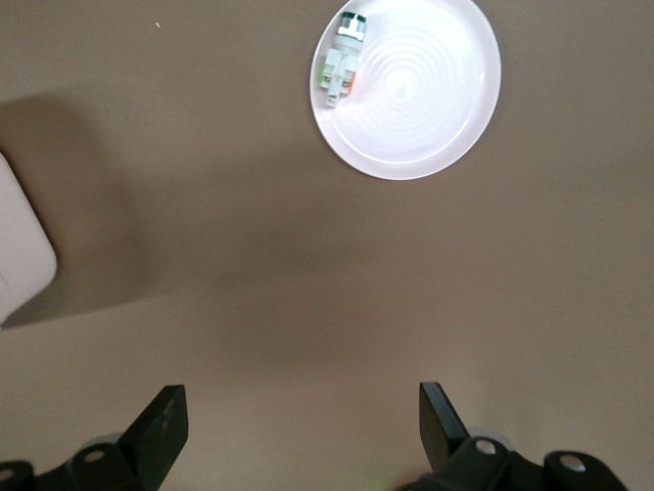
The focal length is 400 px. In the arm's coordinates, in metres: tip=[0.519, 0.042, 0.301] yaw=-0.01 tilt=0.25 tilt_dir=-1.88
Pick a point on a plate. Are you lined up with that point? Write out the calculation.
Plate: at (419, 106)
Where the gripper would land: (336, 206)
Gap right in the image: about 0.085 m
Gap up in the image: about 0.107 m
Image right, in the arm's axes = (cos(yaw), sin(yaw)) = (cos(-0.01), sin(-0.01)) = (1.000, -0.010)
Image up, in the arm's axes = (-sin(yaw), cos(yaw)) = (0.010, 1.000)
Move = gap right * image right + gap up * image up = 0.085 * (1.000, -0.010) + 0.107 * (0.010, 1.000) = (0.086, 0.106) m
New position = tip + move = (0.519, 0.042) + (0.086, 0.106) = (0.605, 0.148) m
Distance to move = sqrt(0.086^2 + 0.106^2) = 0.136 m
Lined up (within 0.02 m)? 0.136 >= 0.02, so no
